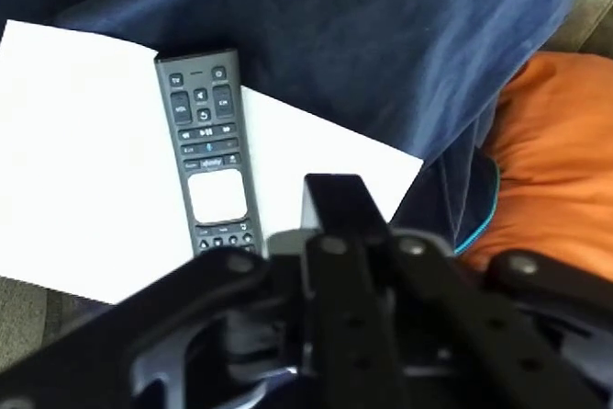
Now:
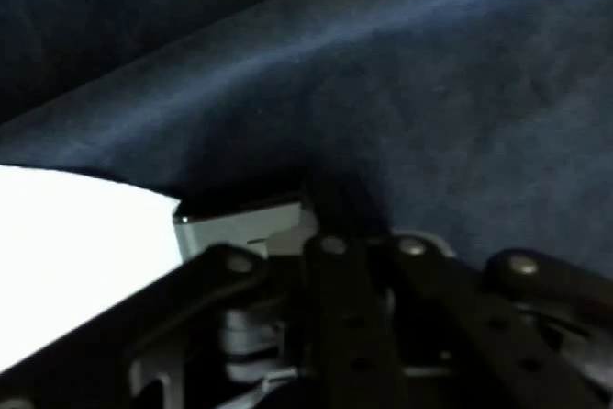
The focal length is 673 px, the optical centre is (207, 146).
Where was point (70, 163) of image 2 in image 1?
[100, 29]
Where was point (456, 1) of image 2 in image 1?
out of view
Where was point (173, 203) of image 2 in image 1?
[154, 53]
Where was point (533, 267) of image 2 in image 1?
on the gripper
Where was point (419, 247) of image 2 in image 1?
on the gripper
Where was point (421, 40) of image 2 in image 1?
out of view
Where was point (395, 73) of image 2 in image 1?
out of view
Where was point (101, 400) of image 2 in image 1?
on the gripper
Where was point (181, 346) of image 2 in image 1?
on the gripper
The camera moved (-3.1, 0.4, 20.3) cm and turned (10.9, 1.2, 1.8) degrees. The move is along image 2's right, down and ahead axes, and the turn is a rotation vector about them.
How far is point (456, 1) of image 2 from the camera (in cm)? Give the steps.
Match in image 1: out of view, so can't triangulate
Depth ≈ 22.3 cm
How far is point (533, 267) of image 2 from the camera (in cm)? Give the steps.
Match in image 1: it moves with the camera, so can't triangulate
Depth ≈ 11.8 cm
